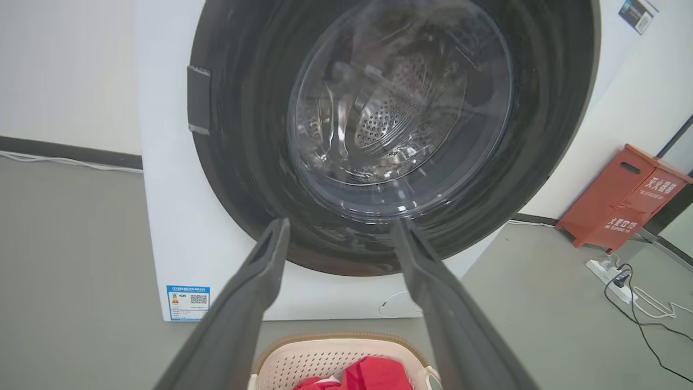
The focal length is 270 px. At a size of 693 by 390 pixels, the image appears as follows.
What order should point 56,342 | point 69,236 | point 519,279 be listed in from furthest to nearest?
point 519,279
point 69,236
point 56,342

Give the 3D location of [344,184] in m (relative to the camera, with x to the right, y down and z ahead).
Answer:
(-0.001, -0.033, 0.420)

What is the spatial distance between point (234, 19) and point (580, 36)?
37.8cm

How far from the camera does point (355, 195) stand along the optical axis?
432mm

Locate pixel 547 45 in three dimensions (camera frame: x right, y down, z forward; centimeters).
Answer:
(24.5, -19.2, 30.8)

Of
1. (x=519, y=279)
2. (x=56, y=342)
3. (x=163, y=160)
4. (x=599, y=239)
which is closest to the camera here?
(x=163, y=160)

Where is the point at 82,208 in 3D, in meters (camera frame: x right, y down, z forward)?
(-0.701, 0.007, 0.690)

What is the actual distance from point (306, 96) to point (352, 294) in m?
0.408

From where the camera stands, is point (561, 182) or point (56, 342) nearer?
point (56, 342)

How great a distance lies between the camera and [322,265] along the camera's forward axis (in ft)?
1.470

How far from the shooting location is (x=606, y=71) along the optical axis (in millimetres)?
368

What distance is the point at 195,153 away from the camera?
31.4 centimetres

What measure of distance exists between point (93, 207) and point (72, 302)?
312mm

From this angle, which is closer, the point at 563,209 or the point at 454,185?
the point at 454,185

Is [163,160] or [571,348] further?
[571,348]

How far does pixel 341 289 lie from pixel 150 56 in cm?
47.5

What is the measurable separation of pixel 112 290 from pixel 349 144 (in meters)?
0.589

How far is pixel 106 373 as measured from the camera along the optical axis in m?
0.431

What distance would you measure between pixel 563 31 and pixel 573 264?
144.8 cm

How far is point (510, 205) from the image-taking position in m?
0.451

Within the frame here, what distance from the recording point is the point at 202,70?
242 mm

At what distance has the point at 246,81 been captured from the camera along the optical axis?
26.9 centimetres

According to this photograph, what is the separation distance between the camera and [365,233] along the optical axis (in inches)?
17.38
